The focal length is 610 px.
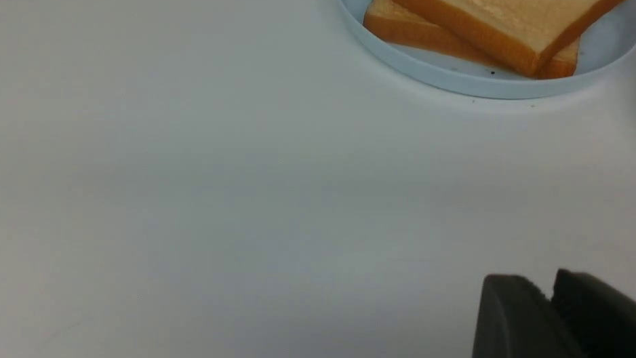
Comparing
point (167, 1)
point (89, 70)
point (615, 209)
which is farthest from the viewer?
point (167, 1)

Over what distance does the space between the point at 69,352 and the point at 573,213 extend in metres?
0.218

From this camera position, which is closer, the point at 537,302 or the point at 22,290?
the point at 537,302

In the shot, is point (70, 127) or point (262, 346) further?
point (70, 127)

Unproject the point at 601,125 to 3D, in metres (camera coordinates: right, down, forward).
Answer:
(0.146, -0.028, 0.321)

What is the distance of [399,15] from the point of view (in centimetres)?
34.1

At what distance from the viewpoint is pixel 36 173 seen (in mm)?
274

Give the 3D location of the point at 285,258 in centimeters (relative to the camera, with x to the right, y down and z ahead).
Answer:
(-1.4, 3.3, 25.4)

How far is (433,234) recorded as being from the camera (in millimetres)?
267

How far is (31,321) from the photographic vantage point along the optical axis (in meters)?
0.228

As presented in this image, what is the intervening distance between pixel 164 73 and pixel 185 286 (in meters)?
0.132

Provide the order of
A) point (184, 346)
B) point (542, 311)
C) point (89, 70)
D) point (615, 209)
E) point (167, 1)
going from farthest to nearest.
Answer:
1. point (167, 1)
2. point (89, 70)
3. point (615, 209)
4. point (184, 346)
5. point (542, 311)

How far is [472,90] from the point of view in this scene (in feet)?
1.048

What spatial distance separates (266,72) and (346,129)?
2.32 inches

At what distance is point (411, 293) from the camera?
24.7 cm

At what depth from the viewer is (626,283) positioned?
0.258 metres

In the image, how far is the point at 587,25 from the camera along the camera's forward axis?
13.30 inches

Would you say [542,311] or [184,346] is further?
[184,346]

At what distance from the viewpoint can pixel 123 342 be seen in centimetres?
22.5

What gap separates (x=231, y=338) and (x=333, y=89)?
14.9 cm

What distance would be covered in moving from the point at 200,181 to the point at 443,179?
11.3 cm

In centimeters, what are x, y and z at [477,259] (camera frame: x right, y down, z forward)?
(6.7, 3.4, 26.0)

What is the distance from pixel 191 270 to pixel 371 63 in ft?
0.527
